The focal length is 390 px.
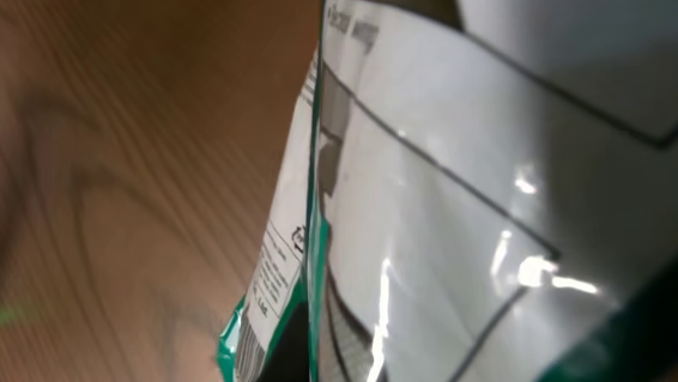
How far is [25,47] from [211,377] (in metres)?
0.287

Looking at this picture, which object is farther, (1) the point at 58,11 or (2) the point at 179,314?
(1) the point at 58,11

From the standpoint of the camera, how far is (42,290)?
0.785 ft

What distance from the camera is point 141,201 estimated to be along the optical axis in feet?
0.732

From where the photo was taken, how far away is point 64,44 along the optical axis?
0.270 metres

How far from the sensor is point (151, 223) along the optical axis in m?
0.218

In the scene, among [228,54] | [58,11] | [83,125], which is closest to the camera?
[228,54]

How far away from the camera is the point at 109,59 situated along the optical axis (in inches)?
9.91

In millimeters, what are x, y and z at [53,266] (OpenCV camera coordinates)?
(-184, 49, 239)

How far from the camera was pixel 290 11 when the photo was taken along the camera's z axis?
0.687ft

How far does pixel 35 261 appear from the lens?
24.5 centimetres

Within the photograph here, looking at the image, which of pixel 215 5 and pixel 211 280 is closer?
pixel 211 280

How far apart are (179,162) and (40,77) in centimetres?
15.6

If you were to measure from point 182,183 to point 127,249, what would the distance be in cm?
5.3

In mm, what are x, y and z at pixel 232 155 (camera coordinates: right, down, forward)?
(-57, -19, 207)

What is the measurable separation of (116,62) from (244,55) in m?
0.101

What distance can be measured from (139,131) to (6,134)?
0.134m

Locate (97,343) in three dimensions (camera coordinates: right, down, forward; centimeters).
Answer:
(-14.1, 8.9, 21.8)

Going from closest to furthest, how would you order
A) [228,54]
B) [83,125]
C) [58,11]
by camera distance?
1. [228,54]
2. [83,125]
3. [58,11]

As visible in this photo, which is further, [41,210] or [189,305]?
[41,210]

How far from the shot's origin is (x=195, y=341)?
19.7 cm

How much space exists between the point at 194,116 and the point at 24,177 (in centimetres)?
15.0

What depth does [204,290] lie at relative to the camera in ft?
0.656
